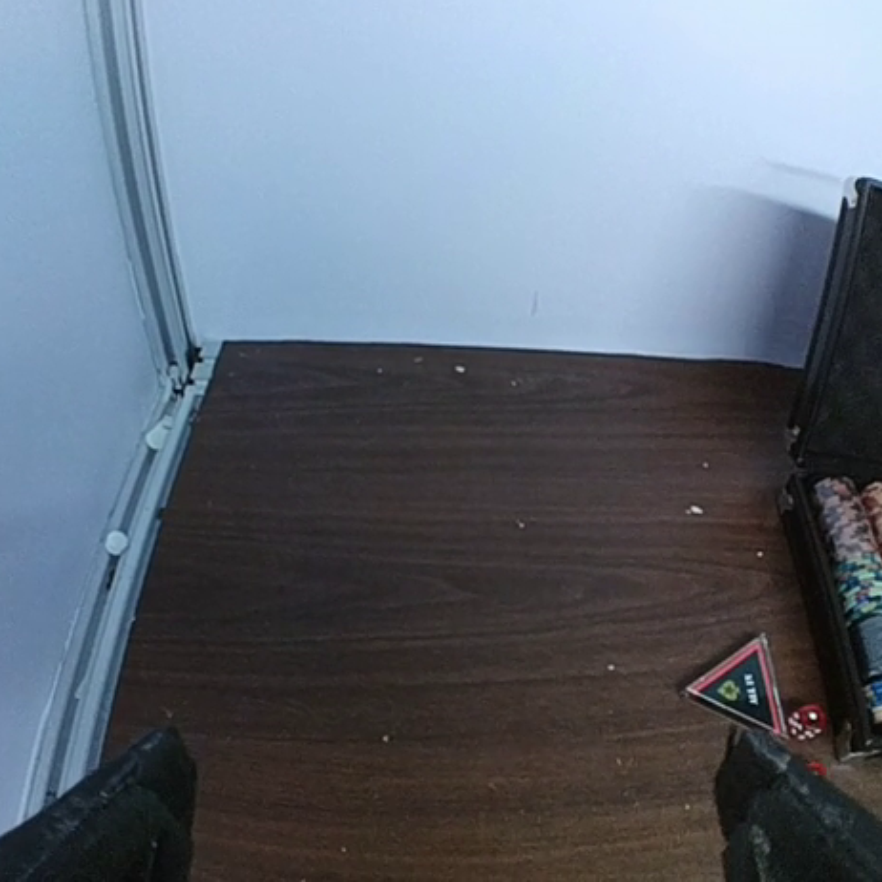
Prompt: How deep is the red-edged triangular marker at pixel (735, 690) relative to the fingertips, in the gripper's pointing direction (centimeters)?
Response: Roughly 17.6 centimeters ahead of the tips.

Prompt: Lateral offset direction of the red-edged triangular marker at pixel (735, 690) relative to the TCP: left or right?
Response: I'd say right.

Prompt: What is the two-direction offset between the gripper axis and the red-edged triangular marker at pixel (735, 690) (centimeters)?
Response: You'd move 16.1 centimeters to the right and 17.6 centimeters down.

